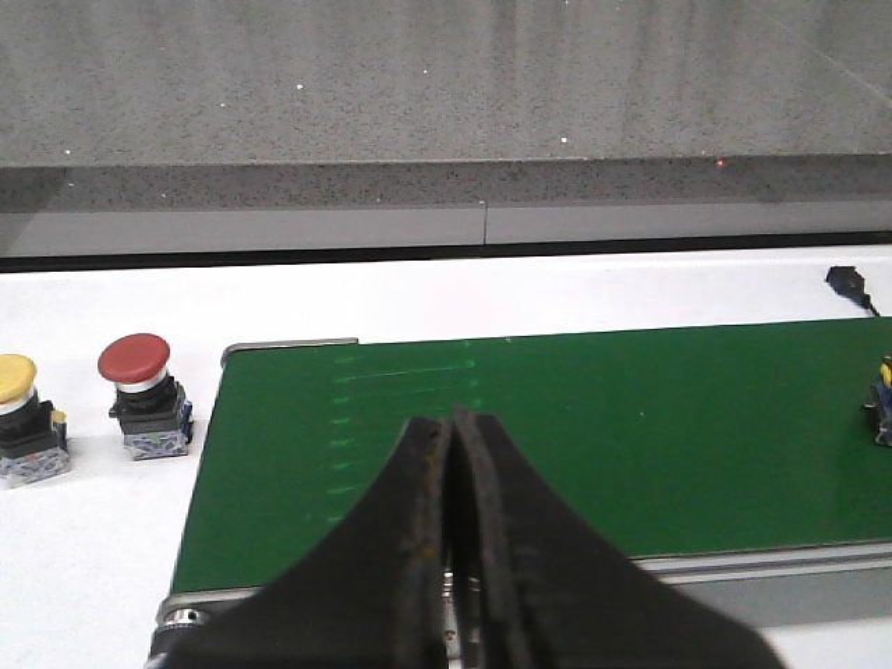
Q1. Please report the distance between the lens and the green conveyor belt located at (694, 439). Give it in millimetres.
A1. 350 mm

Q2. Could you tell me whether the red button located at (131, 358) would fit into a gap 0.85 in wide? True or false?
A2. false

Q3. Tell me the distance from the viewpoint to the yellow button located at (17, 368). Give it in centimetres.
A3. 38.3 cm

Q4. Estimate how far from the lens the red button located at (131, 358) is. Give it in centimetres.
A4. 38.9 cm

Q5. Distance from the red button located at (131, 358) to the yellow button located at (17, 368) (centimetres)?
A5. 6.1 cm

